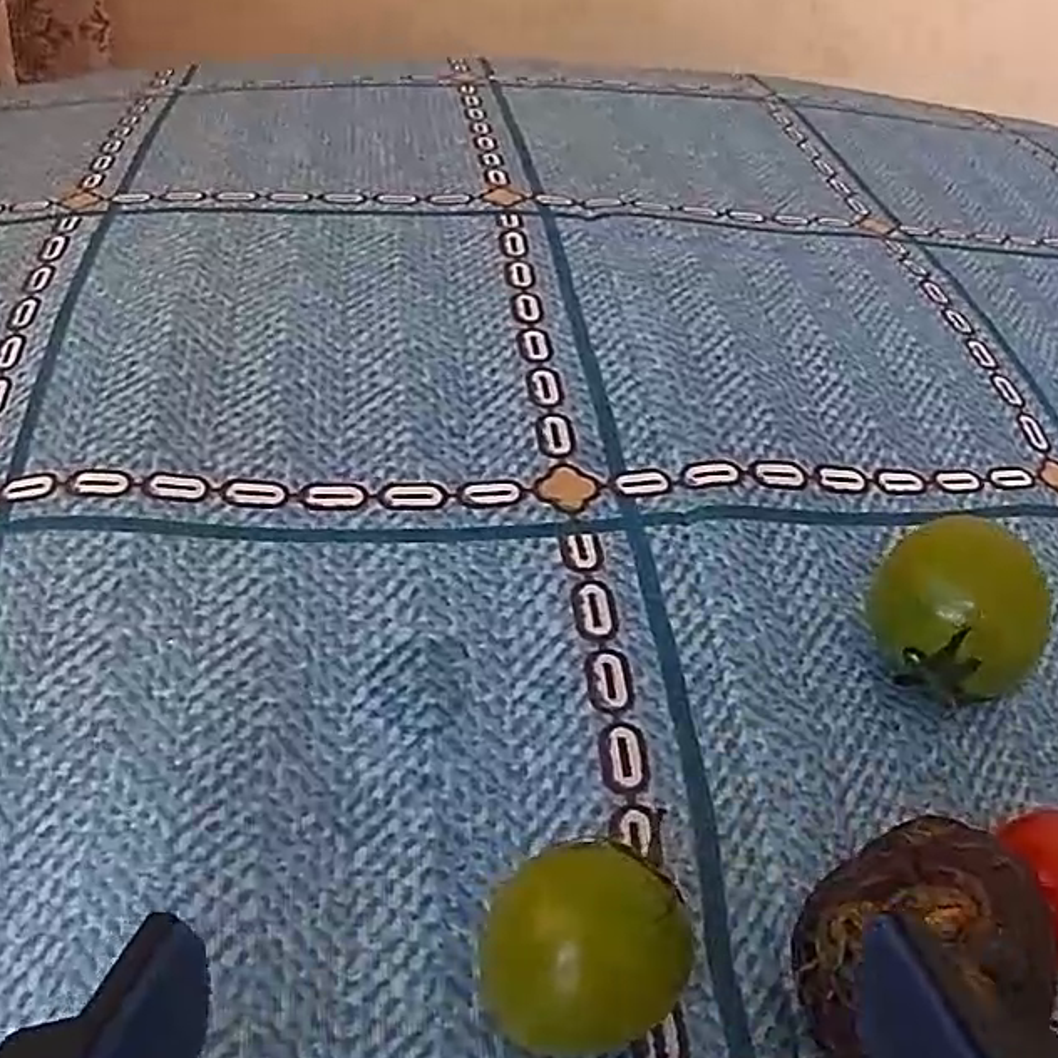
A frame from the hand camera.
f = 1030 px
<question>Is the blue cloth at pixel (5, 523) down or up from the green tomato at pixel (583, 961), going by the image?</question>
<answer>up</answer>
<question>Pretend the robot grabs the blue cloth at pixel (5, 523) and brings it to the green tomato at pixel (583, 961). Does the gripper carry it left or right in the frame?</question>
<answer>right</answer>
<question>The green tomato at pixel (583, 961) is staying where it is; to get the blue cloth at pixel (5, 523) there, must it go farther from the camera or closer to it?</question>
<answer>closer</answer>
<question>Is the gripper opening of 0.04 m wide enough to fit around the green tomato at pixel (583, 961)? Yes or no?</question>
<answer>yes</answer>
